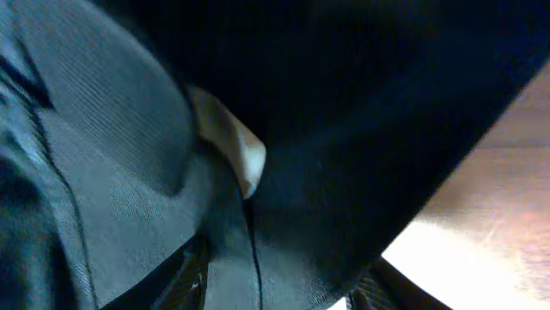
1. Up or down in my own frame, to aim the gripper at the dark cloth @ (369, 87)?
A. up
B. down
A.
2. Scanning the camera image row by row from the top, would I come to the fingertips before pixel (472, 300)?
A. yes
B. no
A.
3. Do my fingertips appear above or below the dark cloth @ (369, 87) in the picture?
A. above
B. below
B.
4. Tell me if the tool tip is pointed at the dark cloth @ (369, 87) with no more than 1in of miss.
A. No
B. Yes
A.
